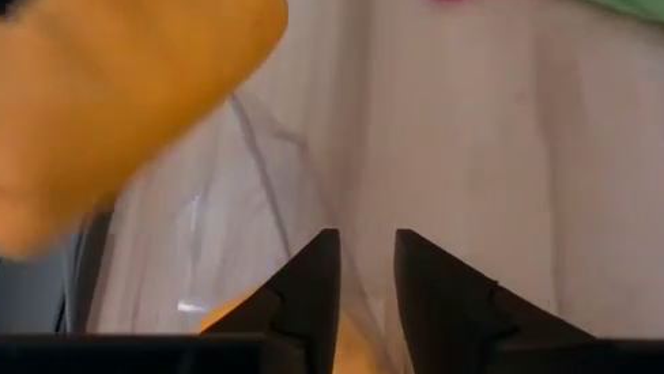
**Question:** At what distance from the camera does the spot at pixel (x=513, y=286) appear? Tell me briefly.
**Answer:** 228 mm or so.

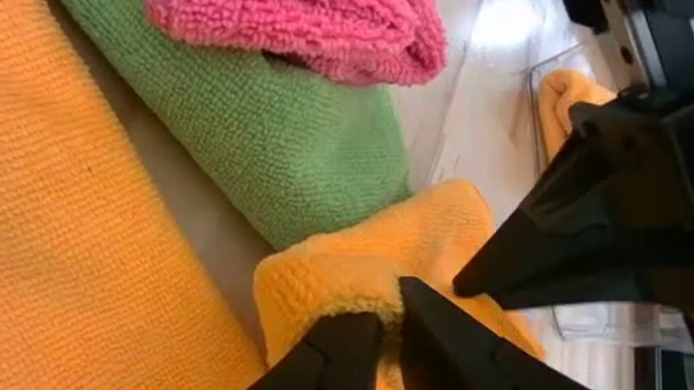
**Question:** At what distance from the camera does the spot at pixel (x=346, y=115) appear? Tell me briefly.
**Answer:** 179 mm or so.

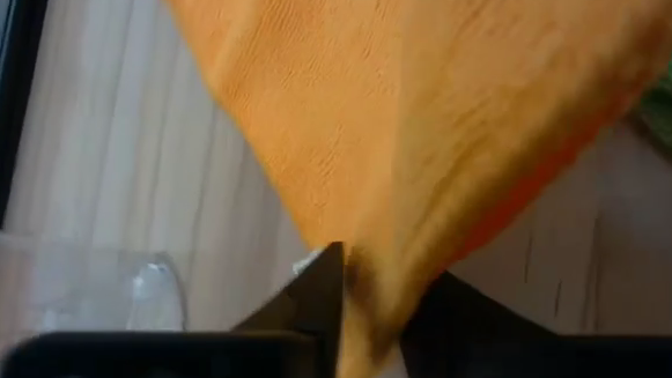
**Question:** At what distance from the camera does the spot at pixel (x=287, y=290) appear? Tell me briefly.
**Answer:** 73 mm or so.

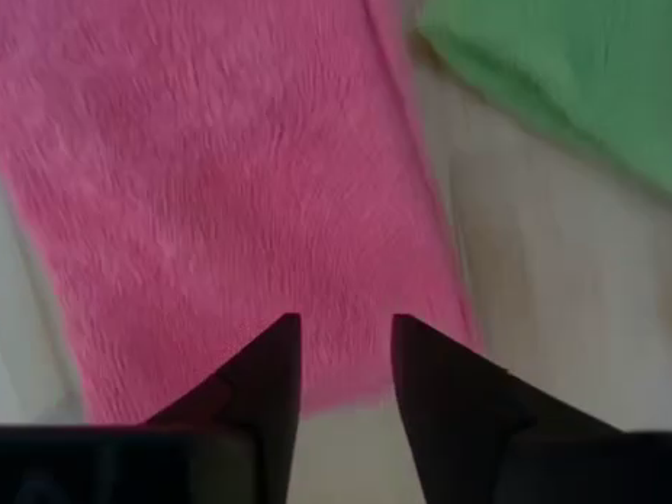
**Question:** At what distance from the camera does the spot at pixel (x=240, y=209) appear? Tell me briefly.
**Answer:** 164 mm or so.

